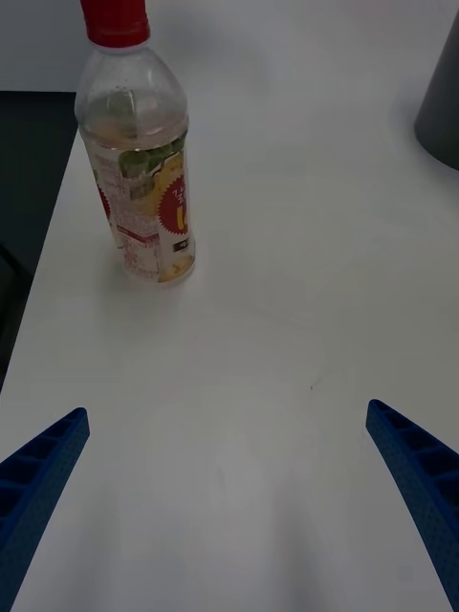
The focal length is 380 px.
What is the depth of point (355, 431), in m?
0.27
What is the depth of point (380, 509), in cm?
24.3
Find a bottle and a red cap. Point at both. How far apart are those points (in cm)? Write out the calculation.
Bottle: pixel (133, 121), depth ≈ 20.1 cm
Red cap: pixel (102, 22), depth ≈ 17.2 cm
Offset in the image plane ≈ 3.3 cm
Depth offset = 20.1 - 17.2 = 2.9 cm
Total distance = √(offset in the image plane² + depth offset²) = √(3.3² + 2.9²) = 4.4 cm
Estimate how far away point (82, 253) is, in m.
0.33
